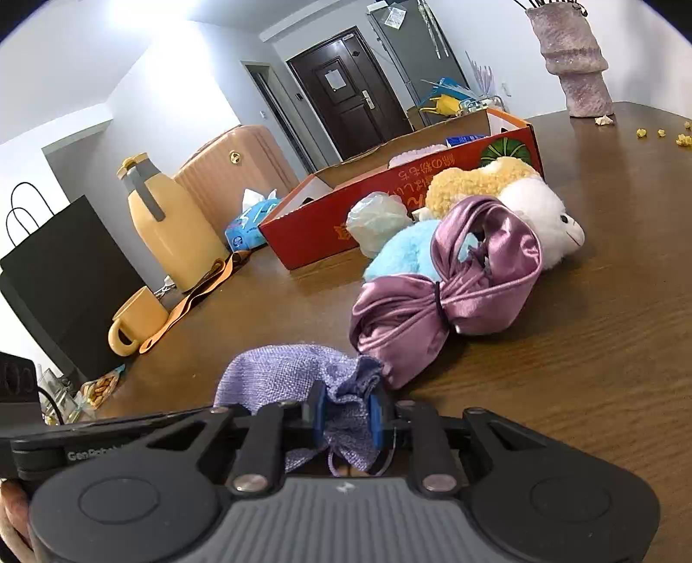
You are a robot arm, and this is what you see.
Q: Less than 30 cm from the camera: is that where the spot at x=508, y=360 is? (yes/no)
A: yes
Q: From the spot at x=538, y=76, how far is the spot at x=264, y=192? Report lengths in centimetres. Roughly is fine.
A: 125 cm
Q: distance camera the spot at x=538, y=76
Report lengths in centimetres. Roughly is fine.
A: 89 cm
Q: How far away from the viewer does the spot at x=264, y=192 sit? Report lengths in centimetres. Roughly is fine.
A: 63 cm
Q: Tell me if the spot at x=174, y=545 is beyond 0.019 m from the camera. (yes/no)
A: yes
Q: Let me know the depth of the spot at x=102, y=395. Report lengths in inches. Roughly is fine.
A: 17 in
